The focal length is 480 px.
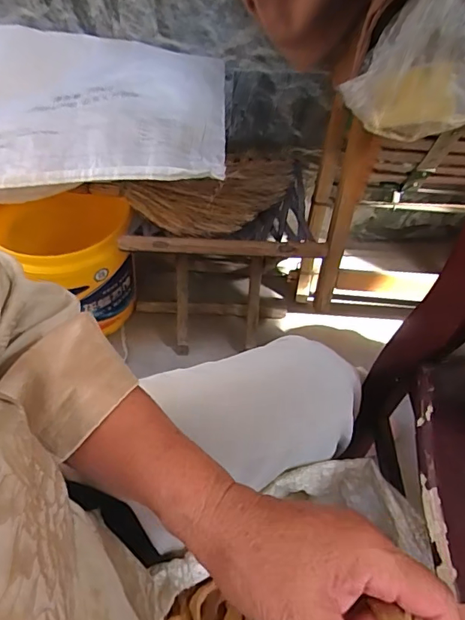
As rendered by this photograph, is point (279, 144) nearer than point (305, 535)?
No

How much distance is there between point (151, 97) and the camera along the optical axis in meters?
0.737

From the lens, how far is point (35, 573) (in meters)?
0.153

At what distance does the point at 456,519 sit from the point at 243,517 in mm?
229

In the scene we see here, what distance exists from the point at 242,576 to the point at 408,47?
601 mm

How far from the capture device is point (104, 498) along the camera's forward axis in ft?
1.256

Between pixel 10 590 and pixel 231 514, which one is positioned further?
pixel 231 514

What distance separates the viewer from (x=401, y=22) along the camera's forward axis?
57.4 centimetres

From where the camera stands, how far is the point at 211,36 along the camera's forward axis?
2.703 ft

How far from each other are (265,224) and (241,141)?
1.011 feet

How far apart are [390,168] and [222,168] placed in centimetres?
36.0

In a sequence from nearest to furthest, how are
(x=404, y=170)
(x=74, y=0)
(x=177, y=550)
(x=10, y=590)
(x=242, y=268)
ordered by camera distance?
1. (x=10, y=590)
2. (x=177, y=550)
3. (x=74, y=0)
4. (x=404, y=170)
5. (x=242, y=268)

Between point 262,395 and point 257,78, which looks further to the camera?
point 257,78

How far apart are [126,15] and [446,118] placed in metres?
0.537

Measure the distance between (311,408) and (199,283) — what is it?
643mm

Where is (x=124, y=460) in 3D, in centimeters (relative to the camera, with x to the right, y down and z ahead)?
(-5.9, 8.3, 26.5)

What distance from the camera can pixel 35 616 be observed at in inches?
5.72

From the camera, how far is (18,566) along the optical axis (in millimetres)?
146

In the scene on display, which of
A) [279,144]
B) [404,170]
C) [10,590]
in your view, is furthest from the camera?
[279,144]

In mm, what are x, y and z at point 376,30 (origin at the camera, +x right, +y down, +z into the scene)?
(175, -343, 588)

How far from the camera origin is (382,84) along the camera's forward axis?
612mm

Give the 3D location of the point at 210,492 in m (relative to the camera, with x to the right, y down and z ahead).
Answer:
(-0.012, 0.094, 0.252)

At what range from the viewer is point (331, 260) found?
2.744 feet
